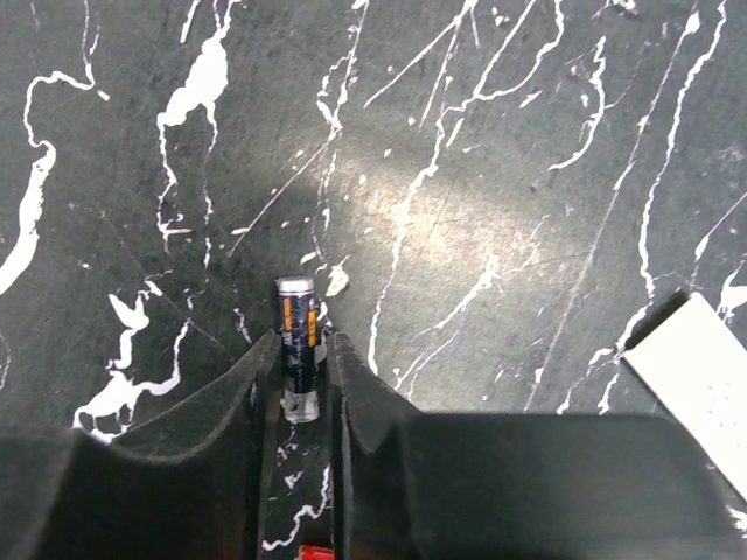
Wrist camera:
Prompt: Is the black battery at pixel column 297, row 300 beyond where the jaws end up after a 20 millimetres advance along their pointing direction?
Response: No

